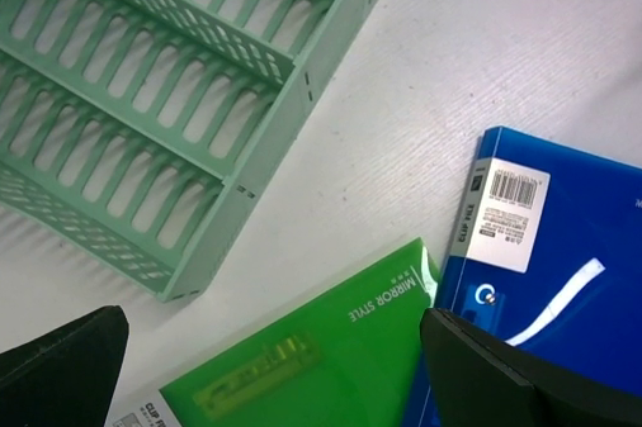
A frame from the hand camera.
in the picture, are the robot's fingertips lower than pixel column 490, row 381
no
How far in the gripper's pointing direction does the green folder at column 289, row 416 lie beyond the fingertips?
2.4 in
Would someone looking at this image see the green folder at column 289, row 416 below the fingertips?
yes
